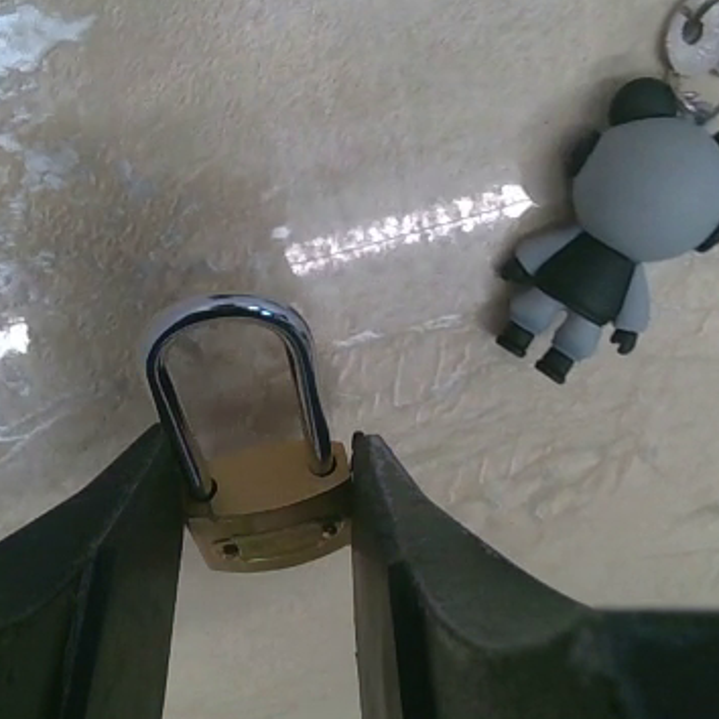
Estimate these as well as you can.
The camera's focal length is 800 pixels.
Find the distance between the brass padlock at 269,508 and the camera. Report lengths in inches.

5.4

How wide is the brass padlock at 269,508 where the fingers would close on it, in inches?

1.0

